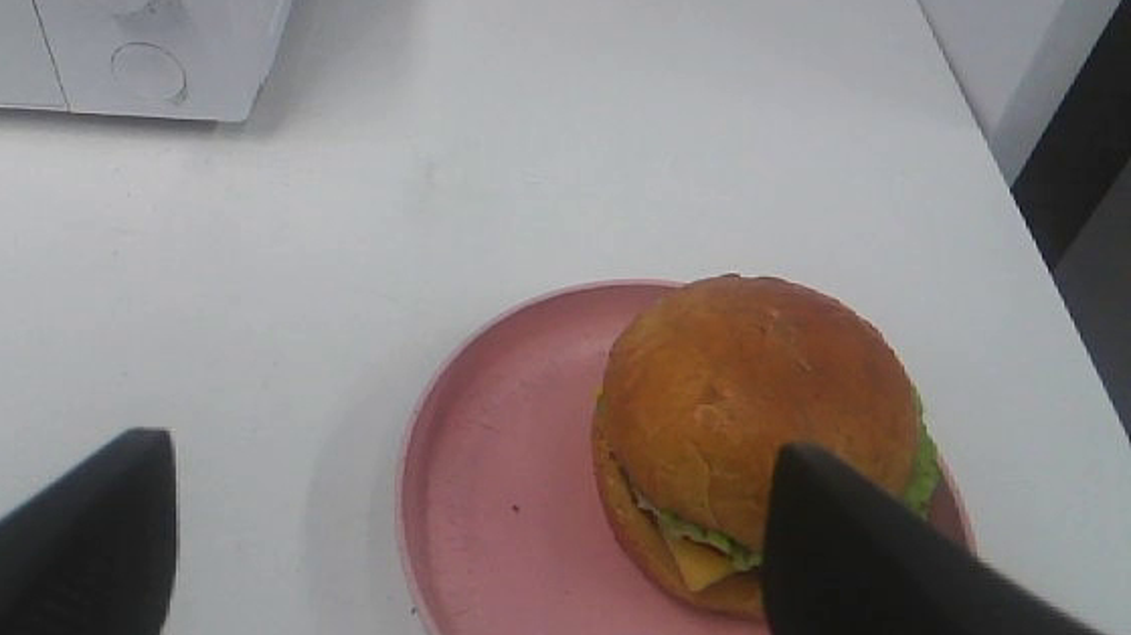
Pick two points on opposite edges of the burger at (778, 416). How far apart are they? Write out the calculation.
True size ~ 11.2 cm
Edge pixels: (610, 518), (891, 349)
Size in pixels = sqrt((891 - 610)**2 + (518 - 349)**2) = 328 px
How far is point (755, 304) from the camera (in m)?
0.326
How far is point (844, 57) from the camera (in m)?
0.608
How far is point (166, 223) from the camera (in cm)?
49.4
